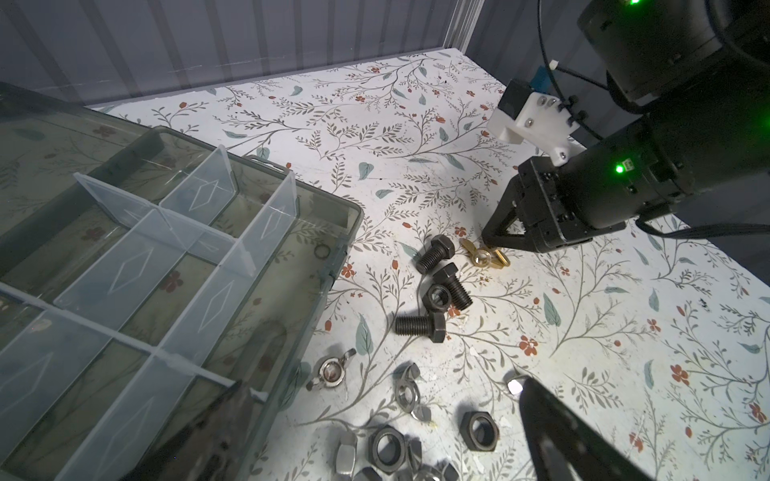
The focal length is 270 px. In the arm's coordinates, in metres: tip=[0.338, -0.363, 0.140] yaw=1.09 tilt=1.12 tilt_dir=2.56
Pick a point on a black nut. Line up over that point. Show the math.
Black nut: at (482, 438)
Spot straight below the gripper: (352, 423)
Error right in the picture ~ 0.095 m
Error up in the picture ~ -0.008 m
Picture right, in the arm's axes = (cos(yaw), sin(yaw)) = (cos(1.09), sin(1.09)) = (0.462, 0.887)
Picture up, in the arm's axes = (-sin(yaw), cos(yaw)) = (-0.887, 0.462)
Move = error right * picture right + error up * picture up = 0.095 * (0.462, 0.887) + (-0.008) * (-0.887, 0.462) = (0.051, 0.081) m
New position = tip + move = (0.338, -0.363) + (0.051, 0.081) = (0.389, -0.282) m
Length of the move = sqrt(0.051**2 + 0.081**2) = 0.096 m
Already lined up (within 0.02 m)? 0.096 >= 0.02, so no
